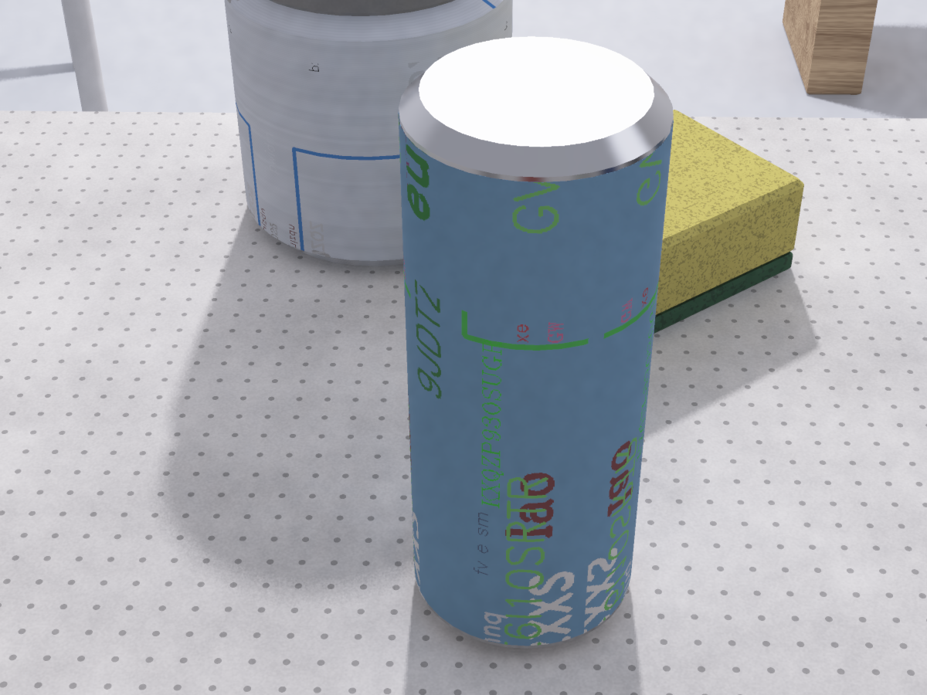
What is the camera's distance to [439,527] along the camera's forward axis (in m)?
0.327

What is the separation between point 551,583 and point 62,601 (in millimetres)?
121

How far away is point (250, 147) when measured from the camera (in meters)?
0.462

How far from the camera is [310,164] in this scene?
0.445 m

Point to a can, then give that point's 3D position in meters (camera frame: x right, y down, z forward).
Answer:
(529, 329), at (0.013, -0.004, 0.283)

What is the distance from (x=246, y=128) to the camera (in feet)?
1.507

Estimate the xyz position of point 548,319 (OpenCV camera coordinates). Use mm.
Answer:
(16, -5, 281)

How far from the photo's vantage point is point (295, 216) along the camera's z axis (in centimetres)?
46.1

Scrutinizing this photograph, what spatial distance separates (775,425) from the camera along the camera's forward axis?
0.407 meters

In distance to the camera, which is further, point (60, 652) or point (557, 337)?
point (60, 652)

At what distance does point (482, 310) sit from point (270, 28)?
175 mm

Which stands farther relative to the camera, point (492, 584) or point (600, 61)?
point (492, 584)

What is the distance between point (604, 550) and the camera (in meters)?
0.328

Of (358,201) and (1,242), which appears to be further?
(1,242)

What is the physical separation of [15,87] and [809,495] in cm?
174.4

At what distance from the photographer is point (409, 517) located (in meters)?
0.379

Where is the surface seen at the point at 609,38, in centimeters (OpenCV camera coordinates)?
(20.5, -43.4, 205.3)

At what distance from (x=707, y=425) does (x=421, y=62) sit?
0.436 ft
